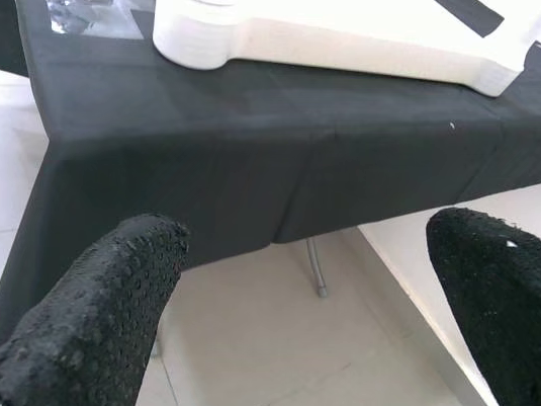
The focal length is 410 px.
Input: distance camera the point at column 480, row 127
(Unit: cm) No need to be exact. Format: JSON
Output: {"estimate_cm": 38}
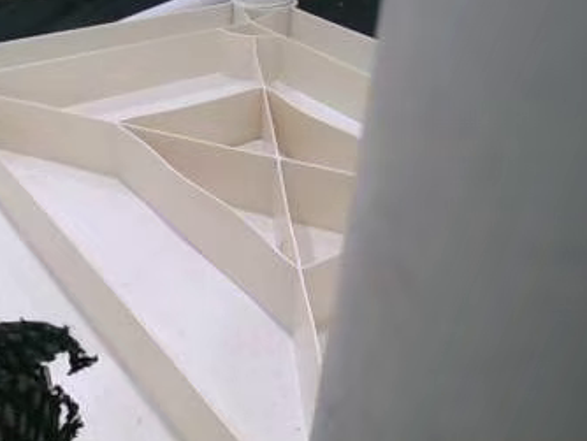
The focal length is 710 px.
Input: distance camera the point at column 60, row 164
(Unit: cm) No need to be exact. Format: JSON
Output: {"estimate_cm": 36}
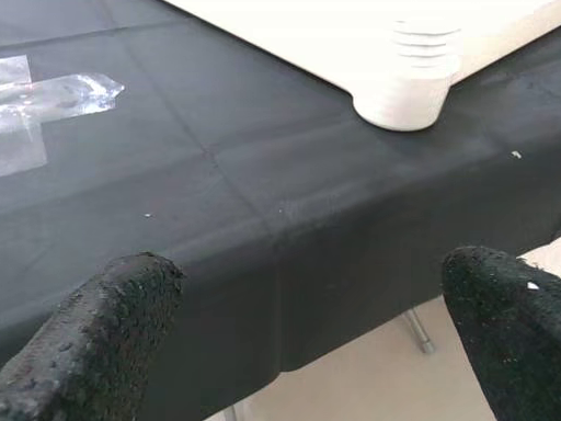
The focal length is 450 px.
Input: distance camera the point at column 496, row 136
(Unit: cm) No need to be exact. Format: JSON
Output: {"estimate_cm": 28}
